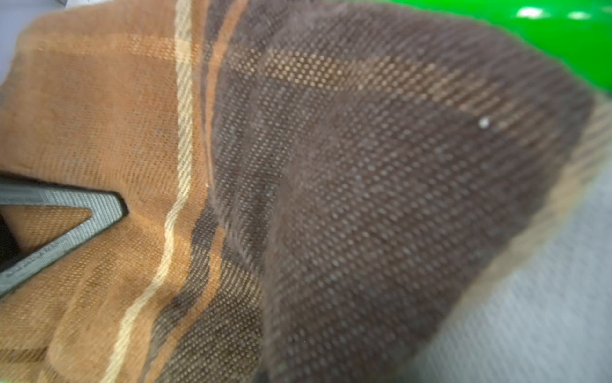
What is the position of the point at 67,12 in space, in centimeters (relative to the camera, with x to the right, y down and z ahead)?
(-10.6, -7.4, 9.6)

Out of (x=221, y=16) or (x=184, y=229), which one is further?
(x=184, y=229)

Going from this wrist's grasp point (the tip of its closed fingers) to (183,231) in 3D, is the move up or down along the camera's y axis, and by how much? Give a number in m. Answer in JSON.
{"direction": "up", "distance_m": 0.031}

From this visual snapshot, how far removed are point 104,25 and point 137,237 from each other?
0.09 m

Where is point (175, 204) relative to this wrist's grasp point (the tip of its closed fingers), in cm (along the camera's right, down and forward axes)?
(-6.2, -4.3, 0.9)

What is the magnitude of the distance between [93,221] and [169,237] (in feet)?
0.14

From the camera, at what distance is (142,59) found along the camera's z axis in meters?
0.09

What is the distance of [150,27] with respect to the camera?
8.6cm

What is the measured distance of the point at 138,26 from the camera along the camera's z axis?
8.7 centimetres

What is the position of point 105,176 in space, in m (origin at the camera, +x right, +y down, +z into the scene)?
(-0.099, -0.005, 0.108)

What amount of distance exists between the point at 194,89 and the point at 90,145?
6.7 cm

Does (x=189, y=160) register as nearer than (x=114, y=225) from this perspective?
Yes

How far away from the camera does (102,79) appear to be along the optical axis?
0.315ft

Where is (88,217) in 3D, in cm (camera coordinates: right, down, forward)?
(-11.2, 1.4, 11.2)

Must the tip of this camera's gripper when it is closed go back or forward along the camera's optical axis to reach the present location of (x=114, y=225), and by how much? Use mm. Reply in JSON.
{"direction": "forward", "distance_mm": 21}

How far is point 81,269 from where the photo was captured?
0.374ft

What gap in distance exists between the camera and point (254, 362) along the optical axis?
0.313 feet

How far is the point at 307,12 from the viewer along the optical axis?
0.207 feet

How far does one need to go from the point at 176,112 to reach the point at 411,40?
0.290ft

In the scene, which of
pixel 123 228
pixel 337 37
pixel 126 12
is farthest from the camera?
pixel 123 228

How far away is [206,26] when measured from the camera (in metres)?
0.08

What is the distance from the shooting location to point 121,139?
3.96 inches

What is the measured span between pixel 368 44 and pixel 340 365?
76 millimetres

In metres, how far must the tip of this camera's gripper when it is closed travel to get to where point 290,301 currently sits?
0.04

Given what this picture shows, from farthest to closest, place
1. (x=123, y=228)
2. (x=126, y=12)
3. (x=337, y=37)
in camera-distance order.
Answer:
(x=123, y=228) → (x=126, y=12) → (x=337, y=37)

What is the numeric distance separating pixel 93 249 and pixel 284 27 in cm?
14.1

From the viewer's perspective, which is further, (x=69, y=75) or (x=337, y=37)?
(x=69, y=75)
